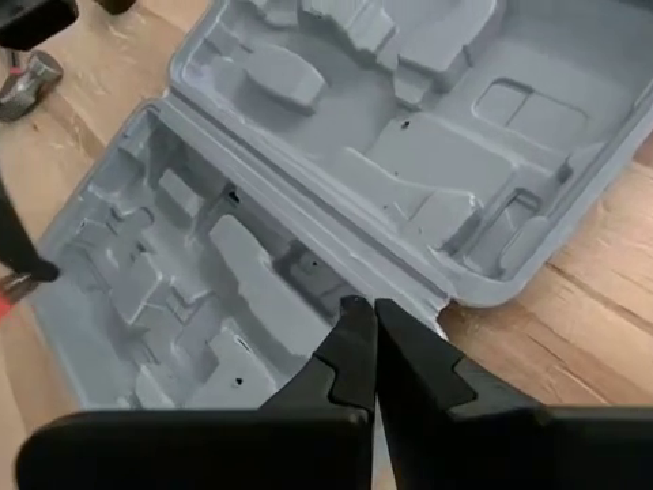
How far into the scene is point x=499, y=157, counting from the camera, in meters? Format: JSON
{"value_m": 0.150}
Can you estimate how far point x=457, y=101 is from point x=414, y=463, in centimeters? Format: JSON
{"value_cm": 13.7}
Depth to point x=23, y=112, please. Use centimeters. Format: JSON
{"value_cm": 34.0}
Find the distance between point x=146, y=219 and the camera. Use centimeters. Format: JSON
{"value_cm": 22.7}
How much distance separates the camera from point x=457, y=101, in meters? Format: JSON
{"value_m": 0.167}
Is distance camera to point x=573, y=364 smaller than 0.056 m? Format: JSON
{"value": false}
